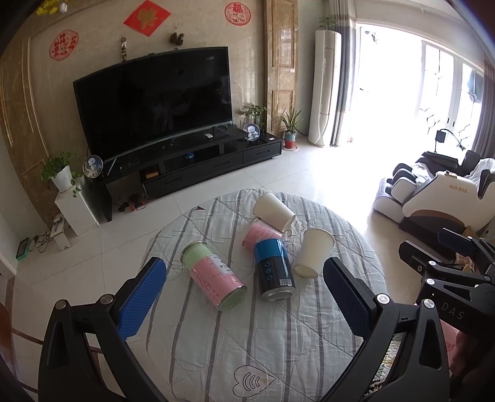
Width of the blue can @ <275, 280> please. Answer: approximately 6.2 cm
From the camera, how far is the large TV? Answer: approximately 127.4 cm
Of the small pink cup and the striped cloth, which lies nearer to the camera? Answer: the striped cloth
